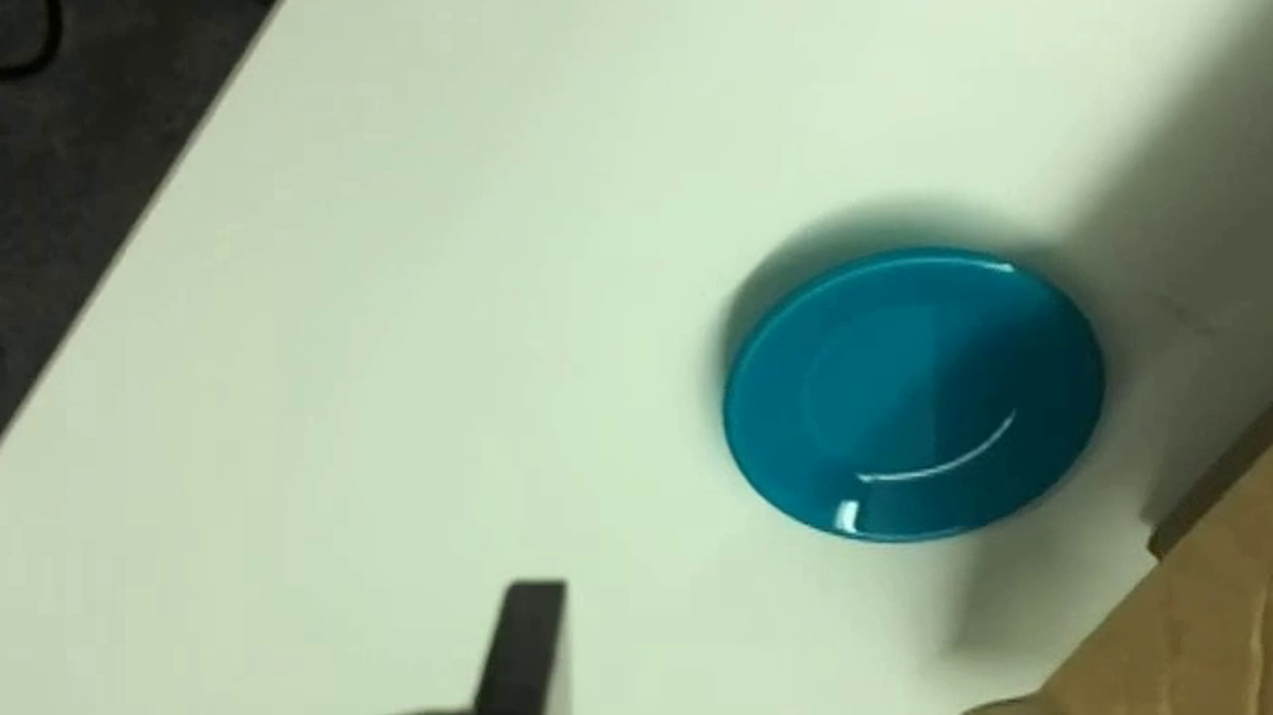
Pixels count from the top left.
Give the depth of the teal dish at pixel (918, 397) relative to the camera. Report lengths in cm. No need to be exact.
It's about 37 centimeters away.
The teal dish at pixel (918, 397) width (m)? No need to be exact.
The teal dish at pixel (918, 397): about 0.10 meters.
